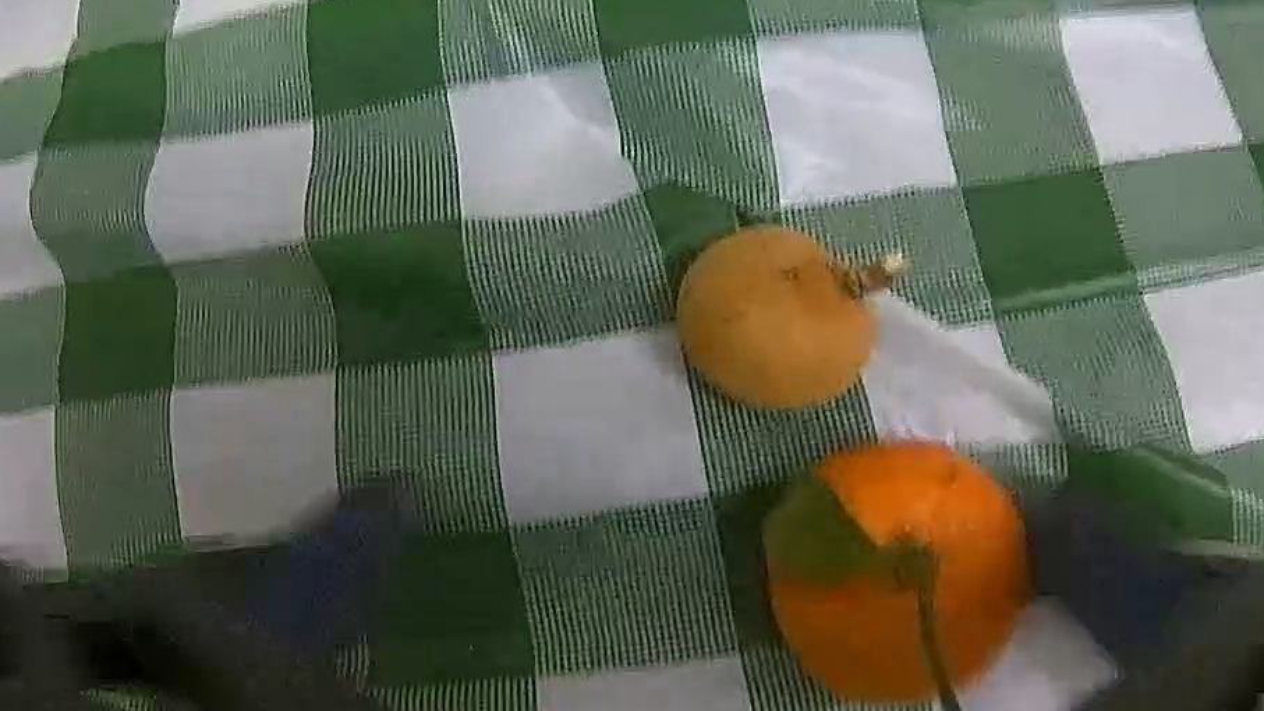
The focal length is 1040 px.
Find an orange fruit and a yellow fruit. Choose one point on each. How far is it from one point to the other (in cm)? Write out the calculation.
Orange fruit: pixel (916, 498), depth ≈ 13.9 cm
Yellow fruit: pixel (776, 321), depth ≈ 15.6 cm
Difference in the image plane ≈ 3.0 cm
Depth difference = 15.6 - 13.9 = 1.7 cm
Straight-line distance = √(difference in the image plane² + depth difference²) = √(3.0² + 1.7²) = 3.4 cm
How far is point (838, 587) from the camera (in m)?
0.137
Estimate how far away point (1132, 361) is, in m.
0.172
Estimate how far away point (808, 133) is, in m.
0.189
